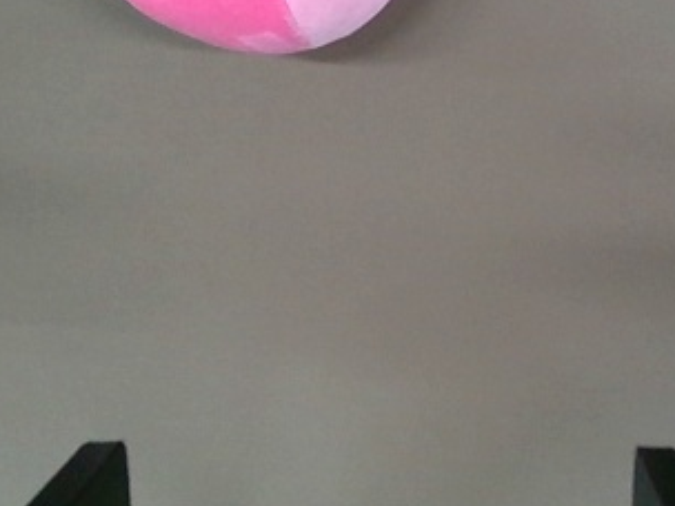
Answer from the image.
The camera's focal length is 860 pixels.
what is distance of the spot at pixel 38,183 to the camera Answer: Approx. 61.3cm.
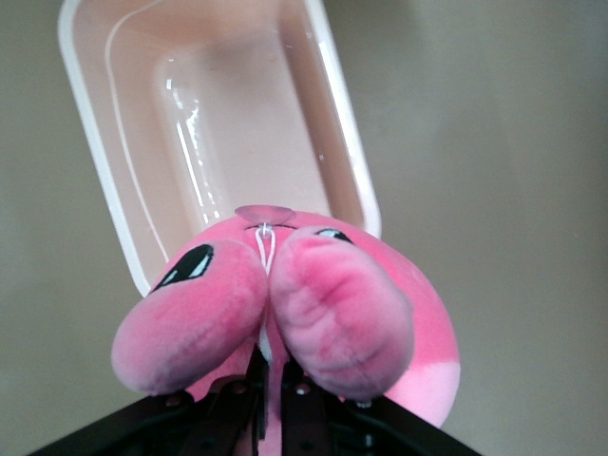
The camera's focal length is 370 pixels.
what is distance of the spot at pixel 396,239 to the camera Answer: Approx. 46.9cm.
